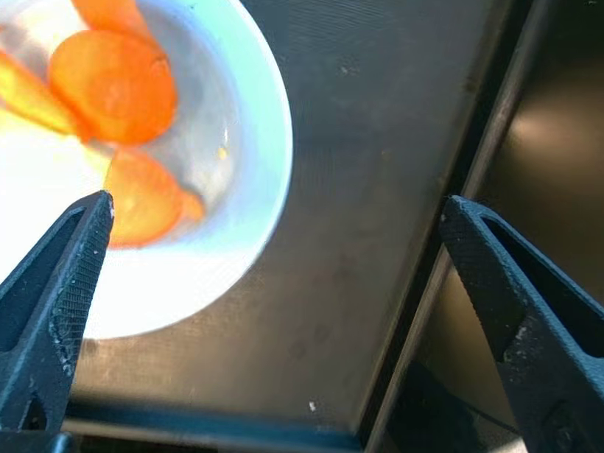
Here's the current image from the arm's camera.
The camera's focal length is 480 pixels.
what is distance of the spot at pixel (x=239, y=180) to the camera
Roughly is fine.
Answer: 18 centimeters
what is distance of the spot at pixel (x=483, y=381) to the camera
Roughly is fine.
Answer: 26 centimeters
what is distance of the scraps at (x=109, y=99) to the camera
Roughly is fine.
Answer: 16 centimeters
what is distance of the spot at pixel (x=200, y=233) to the camera
Roughly is fine.
Answer: 18 centimeters
what is distance of the spot at pixel (x=199, y=397) to the camera
Roughly is fine.
Answer: 22 centimeters
